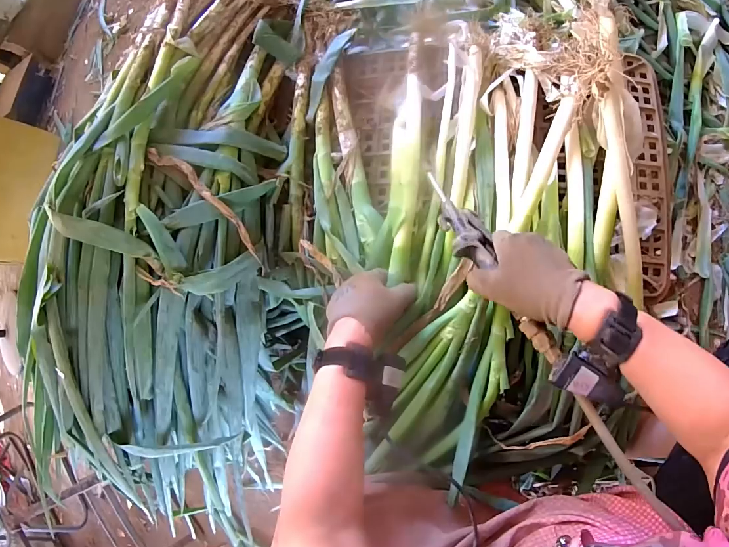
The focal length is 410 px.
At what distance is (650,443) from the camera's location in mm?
559

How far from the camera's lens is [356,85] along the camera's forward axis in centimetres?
63.4

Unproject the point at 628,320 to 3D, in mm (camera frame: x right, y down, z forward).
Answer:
(216, 33, 279)

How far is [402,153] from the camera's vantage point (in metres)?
0.54

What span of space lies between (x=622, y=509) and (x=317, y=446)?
37.6cm

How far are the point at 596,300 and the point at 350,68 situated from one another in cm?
55.6

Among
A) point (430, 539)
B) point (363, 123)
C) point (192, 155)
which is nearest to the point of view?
point (430, 539)

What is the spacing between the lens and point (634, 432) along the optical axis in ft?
1.81

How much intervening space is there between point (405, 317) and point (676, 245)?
60.9cm

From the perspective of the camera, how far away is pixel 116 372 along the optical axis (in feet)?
1.69

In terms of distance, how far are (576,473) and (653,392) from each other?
51.7cm

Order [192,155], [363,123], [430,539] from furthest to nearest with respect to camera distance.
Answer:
[363,123], [192,155], [430,539]

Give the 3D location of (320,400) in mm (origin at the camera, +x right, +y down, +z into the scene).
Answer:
(-43, 118, 366)

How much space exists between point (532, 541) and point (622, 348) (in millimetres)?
257

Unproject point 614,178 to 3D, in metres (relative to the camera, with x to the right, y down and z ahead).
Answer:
(0.291, -0.122, 0.404)

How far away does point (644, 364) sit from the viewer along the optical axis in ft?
0.88

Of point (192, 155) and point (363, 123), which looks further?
point (363, 123)

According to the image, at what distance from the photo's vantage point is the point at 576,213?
0.46m

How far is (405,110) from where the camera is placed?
1.823ft

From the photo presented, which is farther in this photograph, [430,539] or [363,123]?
[363,123]

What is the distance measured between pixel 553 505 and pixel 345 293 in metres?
0.38

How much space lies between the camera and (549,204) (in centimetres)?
47.2
